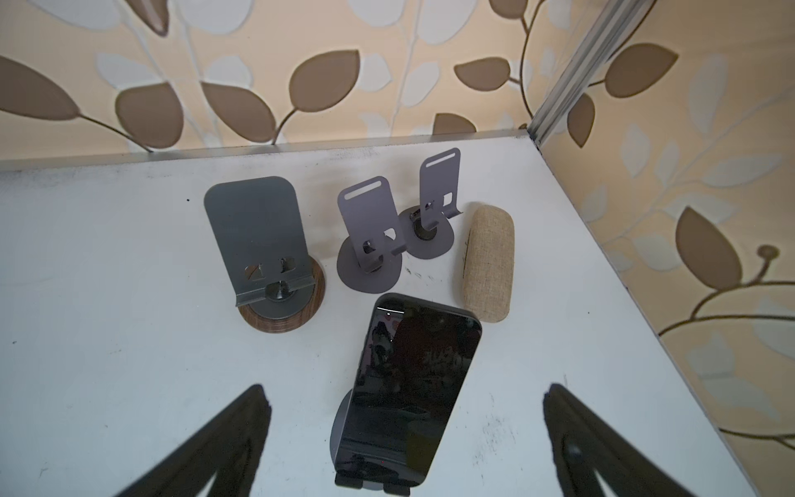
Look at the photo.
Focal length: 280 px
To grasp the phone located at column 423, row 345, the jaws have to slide right.
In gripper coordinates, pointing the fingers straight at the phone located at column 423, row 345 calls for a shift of 1.2 centimetres right and 4.7 centimetres down.
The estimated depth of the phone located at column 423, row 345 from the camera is 18.0 centimetres.
